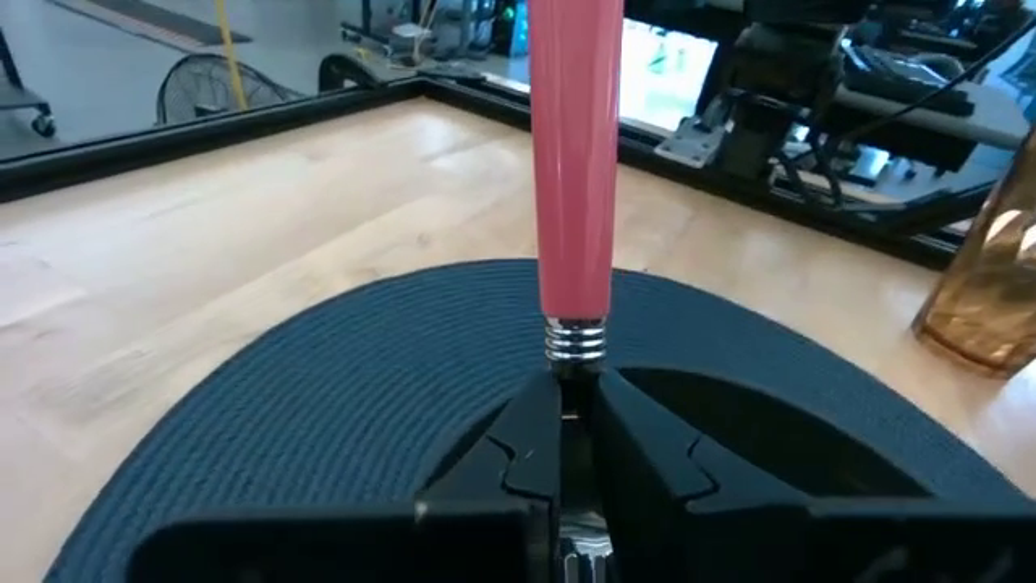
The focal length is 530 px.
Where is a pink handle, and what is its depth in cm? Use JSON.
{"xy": [573, 25], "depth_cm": 8.6}
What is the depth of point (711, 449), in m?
0.069
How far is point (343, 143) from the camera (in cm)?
46.5
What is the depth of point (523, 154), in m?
0.517
